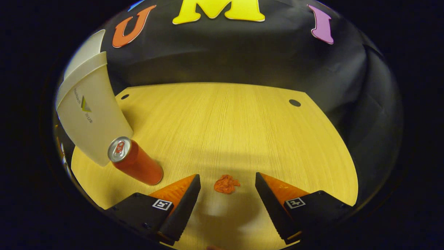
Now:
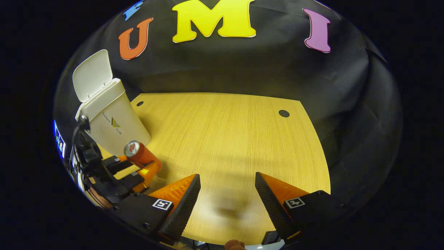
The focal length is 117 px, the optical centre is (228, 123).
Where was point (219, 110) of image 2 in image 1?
[221, 98]
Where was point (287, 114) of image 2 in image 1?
[298, 104]
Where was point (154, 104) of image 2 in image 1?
[140, 96]
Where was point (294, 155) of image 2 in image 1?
[319, 146]
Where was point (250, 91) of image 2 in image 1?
[254, 81]
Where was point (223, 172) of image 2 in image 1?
[242, 176]
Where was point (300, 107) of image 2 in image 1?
[307, 98]
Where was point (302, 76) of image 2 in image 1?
[308, 65]
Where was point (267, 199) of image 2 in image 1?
on the gripper
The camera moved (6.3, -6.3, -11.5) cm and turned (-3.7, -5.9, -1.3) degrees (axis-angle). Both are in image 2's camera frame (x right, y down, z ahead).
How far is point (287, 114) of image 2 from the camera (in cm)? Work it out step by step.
Same point in image 1: (298, 104)
Lens distortion: too large to triangulate
Depth by eye ~ 52.1 cm
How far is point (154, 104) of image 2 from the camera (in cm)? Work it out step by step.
Same point in image 1: (140, 96)
Lens distortion: too large to triangulate
Depth by eye ~ 59.0 cm
